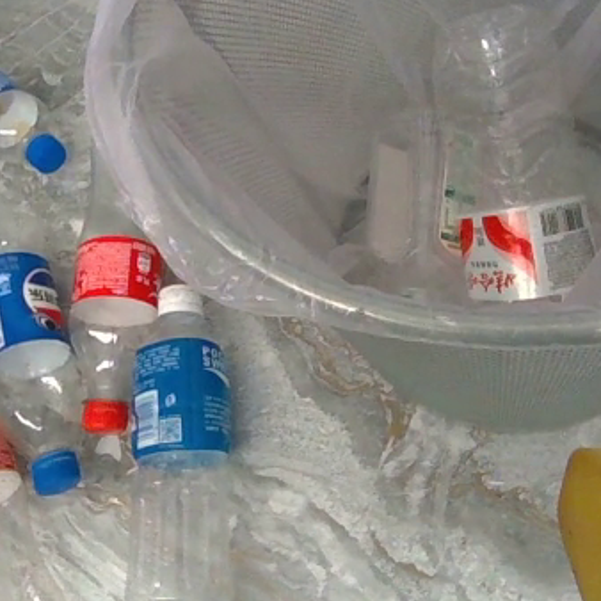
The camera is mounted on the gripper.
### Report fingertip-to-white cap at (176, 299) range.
approximately 14.8 in

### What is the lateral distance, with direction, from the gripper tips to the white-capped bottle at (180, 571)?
1.7 in to the left

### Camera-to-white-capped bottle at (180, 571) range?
approximately 17.0 in

